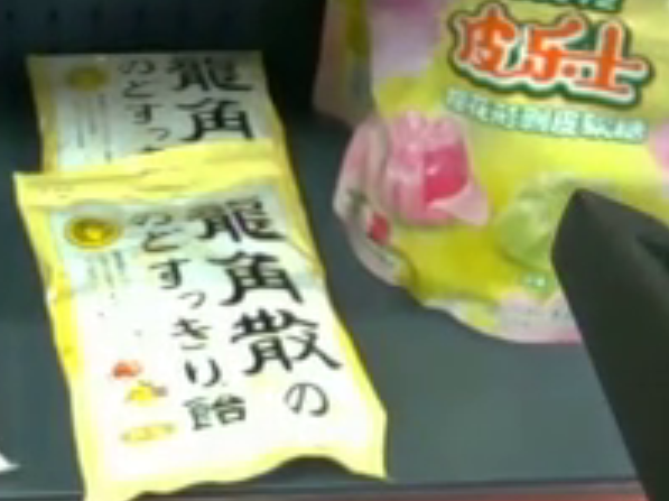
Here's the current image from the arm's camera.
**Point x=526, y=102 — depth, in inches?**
17.9in

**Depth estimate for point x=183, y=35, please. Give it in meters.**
0.585m

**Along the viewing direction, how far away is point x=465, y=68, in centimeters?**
45.9cm

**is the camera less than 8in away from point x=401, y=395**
Nope

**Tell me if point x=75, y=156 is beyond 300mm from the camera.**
Yep

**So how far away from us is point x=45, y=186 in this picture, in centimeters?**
49.7cm

